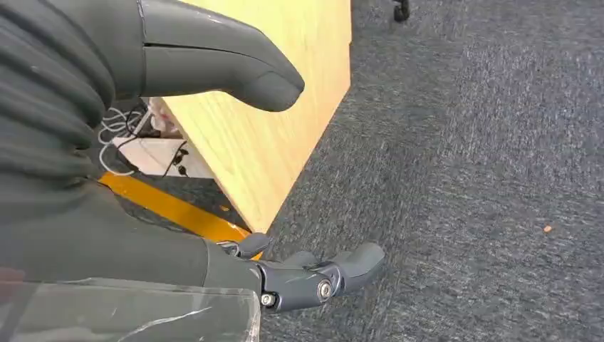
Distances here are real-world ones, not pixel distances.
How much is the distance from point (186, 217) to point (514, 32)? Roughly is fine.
Roughly 1188 mm.
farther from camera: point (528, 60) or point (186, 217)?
The more distant is point (528, 60).
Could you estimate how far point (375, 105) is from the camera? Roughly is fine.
About 910 mm.
